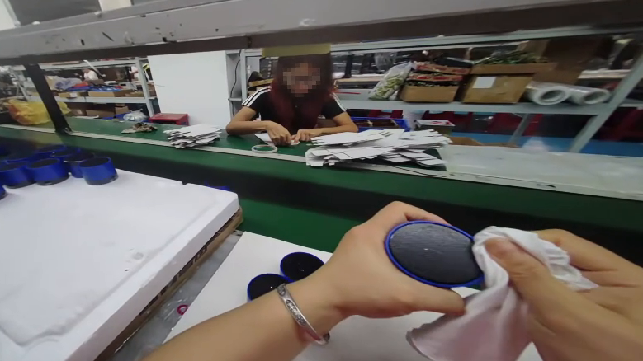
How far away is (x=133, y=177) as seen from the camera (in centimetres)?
41.9

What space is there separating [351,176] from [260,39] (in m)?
0.52

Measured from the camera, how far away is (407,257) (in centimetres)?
22.4

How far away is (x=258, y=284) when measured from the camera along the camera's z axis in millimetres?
316

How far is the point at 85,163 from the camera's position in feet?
1.16

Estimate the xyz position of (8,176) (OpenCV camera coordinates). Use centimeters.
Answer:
(-55.8, -0.3, 31.8)

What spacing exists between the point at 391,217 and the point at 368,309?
89 mm

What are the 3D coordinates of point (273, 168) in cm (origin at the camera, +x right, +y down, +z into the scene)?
(-13.9, -4.8, 78.6)

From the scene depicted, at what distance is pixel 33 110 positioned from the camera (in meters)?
0.98

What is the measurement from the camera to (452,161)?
3.037 feet

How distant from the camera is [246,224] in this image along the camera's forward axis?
2.235 ft

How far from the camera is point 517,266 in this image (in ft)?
0.70

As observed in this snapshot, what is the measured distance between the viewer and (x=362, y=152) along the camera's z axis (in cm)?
82.3

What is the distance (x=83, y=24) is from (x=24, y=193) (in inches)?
15.54

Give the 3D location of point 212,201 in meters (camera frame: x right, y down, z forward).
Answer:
(-0.166, 0.046, 0.385)
